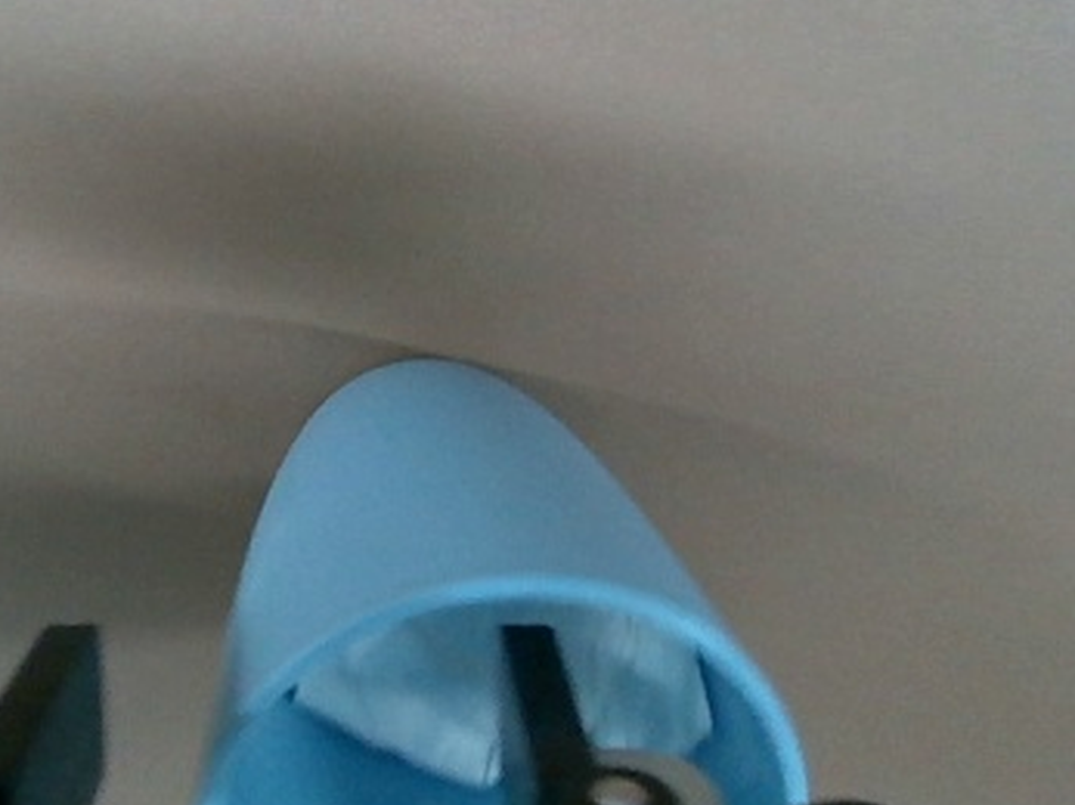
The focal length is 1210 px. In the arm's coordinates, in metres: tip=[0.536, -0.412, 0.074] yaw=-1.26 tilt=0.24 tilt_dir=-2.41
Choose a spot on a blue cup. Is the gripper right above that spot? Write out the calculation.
Blue cup: at (435, 506)
Going straight down, the gripper lands at: (284, 511)
Error right in the picture ≈ 0.022 m
Error up in the picture ≈ 0.018 m
Picture right, in the arm's axes = (cos(yaw), sin(yaw)) = (cos(-1.26), sin(-1.26)) = (0.306, -0.952)
Picture up, in the arm's axes = (-sin(yaw), cos(yaw)) = (0.952, 0.306)
Move = error right × picture right + error up × picture up = 0.022 × (0.306, -0.952) + 0.018 × (0.952, 0.306) = (0.024, -0.015) m
Target = tip + move = (0.536, -0.412) + (0.024, -0.015) = (0.560, -0.427) m
Length of the move = √(0.024² + (-0.015)²) = 0.028 m
Lined up (within 0.02 m)? 0.028 ≥ 0.02, so no
